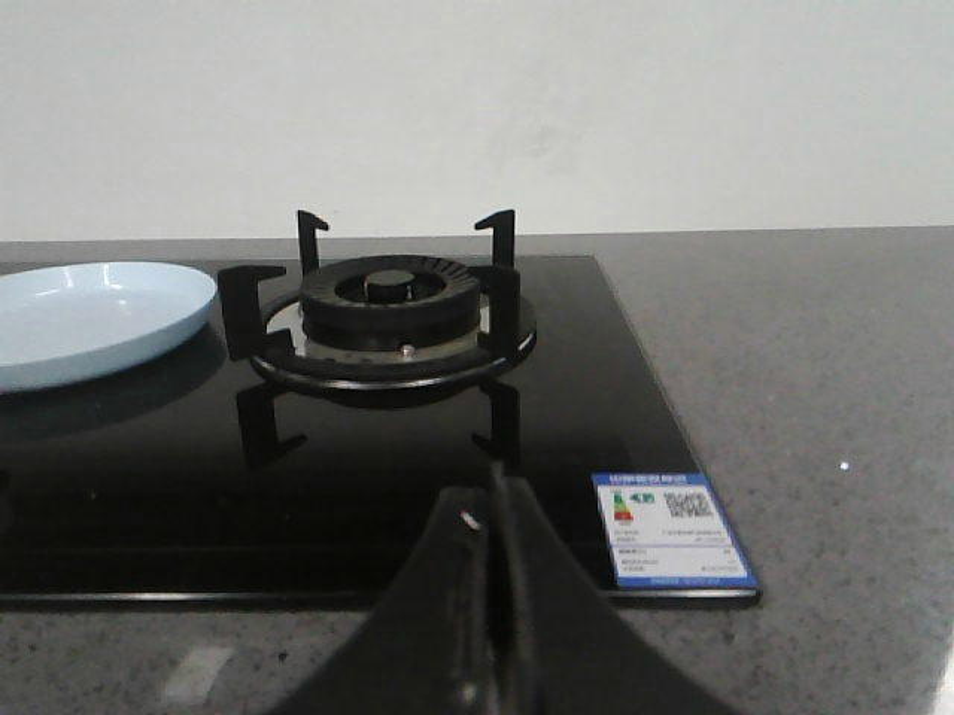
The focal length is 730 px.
does the plate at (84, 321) fall within 900 mm of gripper tips yes
